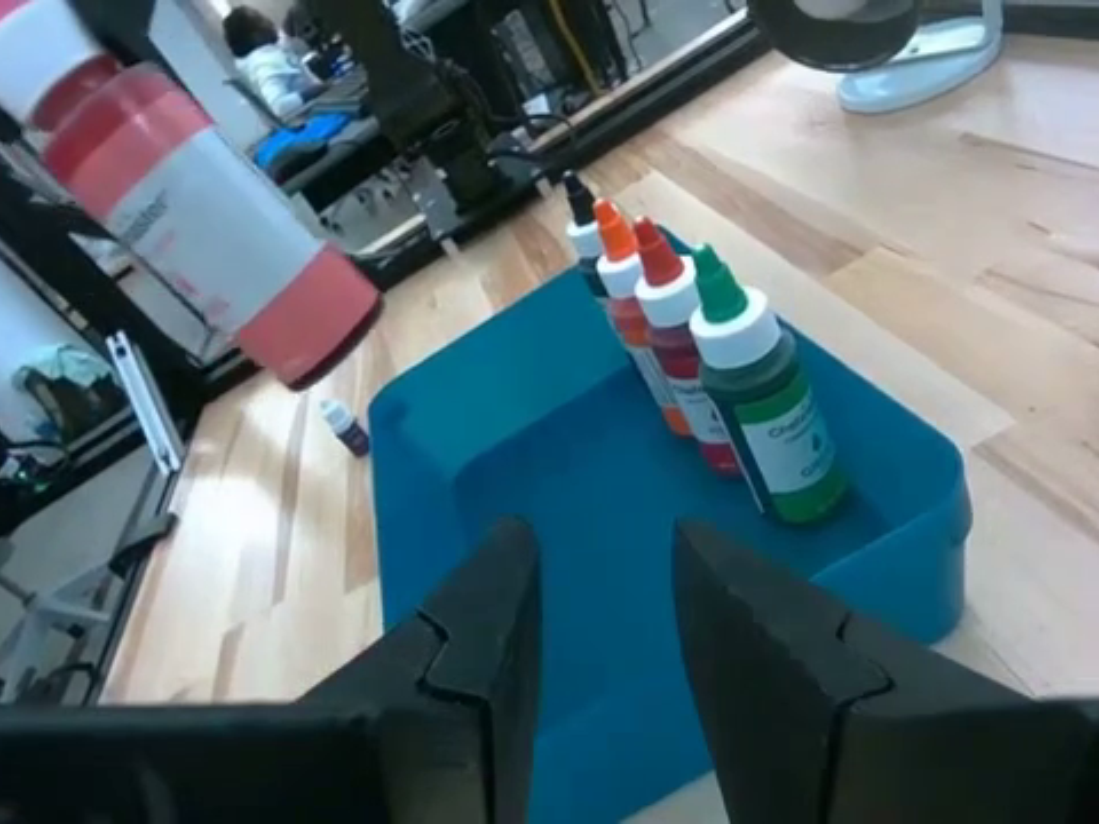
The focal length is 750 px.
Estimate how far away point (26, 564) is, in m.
2.487
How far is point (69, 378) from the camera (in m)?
3.572
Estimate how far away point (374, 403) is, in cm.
41.0
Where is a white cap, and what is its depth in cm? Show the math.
Position in the image: (733, 342)
Opposite edges: (700, 350), (773, 312)
Span in the image = √((773 - 700)² + (350 - 312)²) = 82 px
Physical span ≈ 2.6 cm
Distance = focal length · physical span / span in the image = 750 · 2.6 / 82 = 23.8 cm
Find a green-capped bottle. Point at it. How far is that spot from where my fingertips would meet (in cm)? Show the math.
Where the fingertips would meet: pixel (608, 543), depth ≈ 10.9 cm
Green-capped bottle: pixel (754, 381), depth ≈ 24.9 cm
Forward = object depth - fingertip depth = 24.9 - 10.9 = 14.0 cm
Right of the fingertips ≈ 6.2 cm
Down from the fingertips ≈ -3.0 cm
Distance = √(forward² + right² + down²) = √(14.0² + 6.2² + (-3.0)²) = 15.6 cm
